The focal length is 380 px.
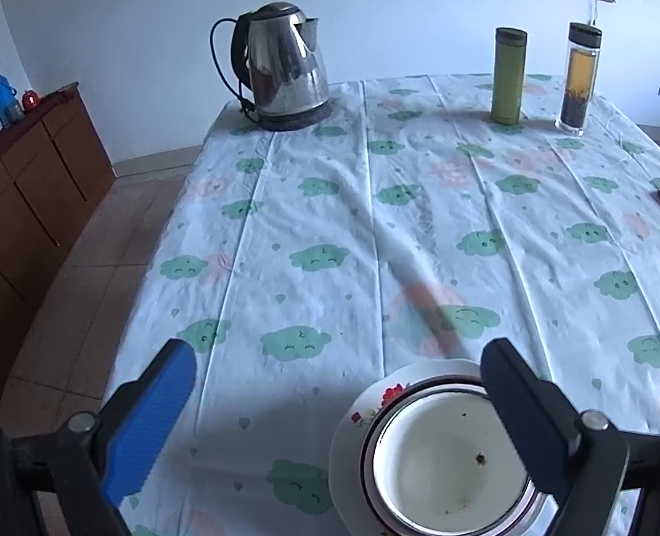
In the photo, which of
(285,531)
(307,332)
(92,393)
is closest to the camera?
(285,531)

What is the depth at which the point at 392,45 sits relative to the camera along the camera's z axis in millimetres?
1702

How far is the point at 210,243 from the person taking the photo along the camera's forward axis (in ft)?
1.665

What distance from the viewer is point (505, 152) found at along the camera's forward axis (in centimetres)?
56.4

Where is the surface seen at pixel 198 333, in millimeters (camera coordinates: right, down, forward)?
(-150, 77, 410)

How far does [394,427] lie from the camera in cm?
23.4

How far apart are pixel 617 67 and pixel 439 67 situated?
1209mm

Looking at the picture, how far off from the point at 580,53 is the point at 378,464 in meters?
0.691

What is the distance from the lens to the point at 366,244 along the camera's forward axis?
1.533 feet

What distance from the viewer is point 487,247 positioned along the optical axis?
43.6cm

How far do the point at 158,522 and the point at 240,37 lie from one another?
0.793 meters

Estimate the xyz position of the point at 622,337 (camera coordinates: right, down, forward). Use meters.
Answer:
(0.321, 0.085, 0.320)

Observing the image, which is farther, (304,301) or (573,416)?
(304,301)

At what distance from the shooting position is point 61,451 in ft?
0.198

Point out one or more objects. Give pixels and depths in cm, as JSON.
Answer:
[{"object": "bowl", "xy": [446, 477], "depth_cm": 24.2}, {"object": "table", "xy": [532, 200], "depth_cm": 48.0}, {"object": "plate", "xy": [347, 471], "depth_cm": 25.4}]

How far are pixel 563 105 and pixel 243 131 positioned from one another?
65.1 cm

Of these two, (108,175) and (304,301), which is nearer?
(304,301)

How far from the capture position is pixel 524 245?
1.406 feet
